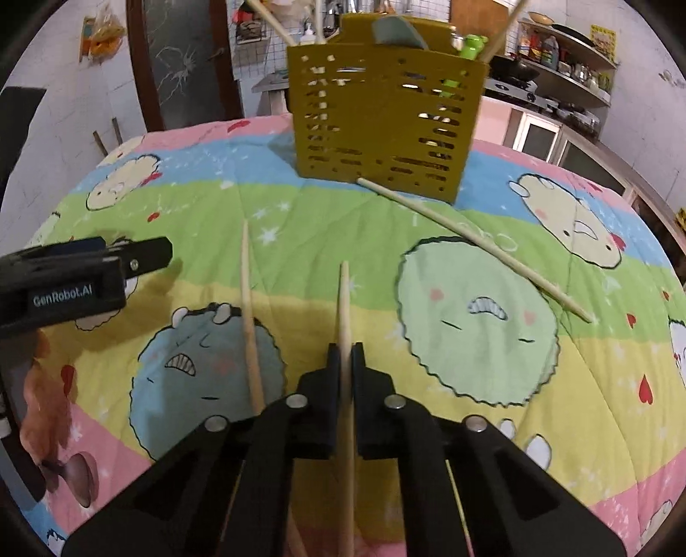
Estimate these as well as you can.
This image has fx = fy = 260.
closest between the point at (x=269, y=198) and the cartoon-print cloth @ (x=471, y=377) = The cartoon-print cloth @ (x=471, y=377).
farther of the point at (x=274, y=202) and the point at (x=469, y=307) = The point at (x=274, y=202).
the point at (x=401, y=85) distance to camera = 14.9 cm.
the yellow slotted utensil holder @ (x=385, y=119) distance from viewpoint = 17.5 cm.
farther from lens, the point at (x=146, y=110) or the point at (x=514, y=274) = The point at (x=146, y=110).
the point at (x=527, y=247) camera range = 17.1 cm.
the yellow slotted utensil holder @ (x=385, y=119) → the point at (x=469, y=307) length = 15.0 cm.
